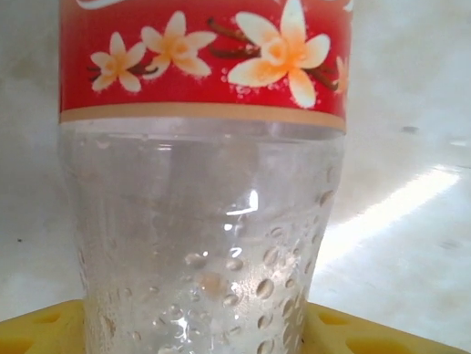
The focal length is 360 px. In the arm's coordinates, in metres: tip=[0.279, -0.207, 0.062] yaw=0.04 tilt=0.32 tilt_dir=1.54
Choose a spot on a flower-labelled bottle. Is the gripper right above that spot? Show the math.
Flower-labelled bottle: pixel (201, 48)
Spot straight below the gripper: (189, 319)
Offset right in the image ≈ 0.001 m
Offset up in the image ≈ 0.061 m
Image right, in the arm's axes = (cos(yaw), sin(yaw)) = (cos(0.04), sin(0.04)) = (0.999, 0.040)
Image up, in the arm's axes = (-sin(yaw), cos(yaw)) = (-0.040, 0.999)
Move = offset right × image right + offset up × image up = 0.001 × (0.999, 0.040) + 0.061 × (-0.040, 0.999) = (-0.001, 0.061) m
Target = tip + move = (0.279, -0.207) + (-0.001, 0.061) = (0.278, -0.146) m
Length of the move = √((-0.001)² + 0.061²) = 0.061 m
Lined up (within 0.02 m)? 0.061 ≥ 0.02, so no
